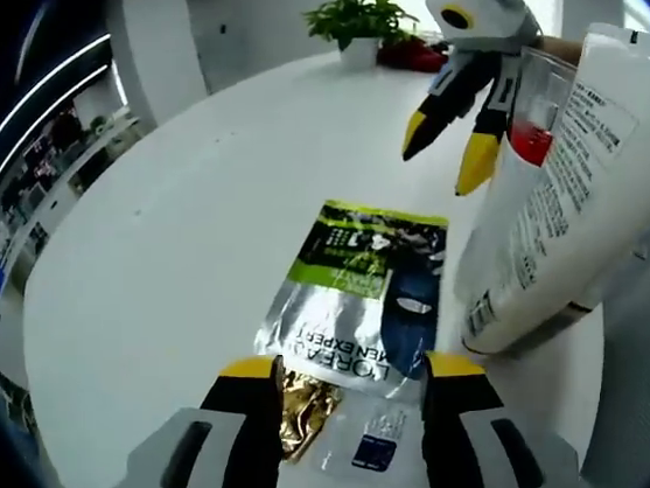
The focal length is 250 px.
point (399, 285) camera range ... 0.175 metres
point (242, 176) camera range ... 0.309 metres
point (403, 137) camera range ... 0.325 metres
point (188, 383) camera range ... 0.147 metres
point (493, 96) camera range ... 0.126 metres
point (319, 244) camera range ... 0.212 metres
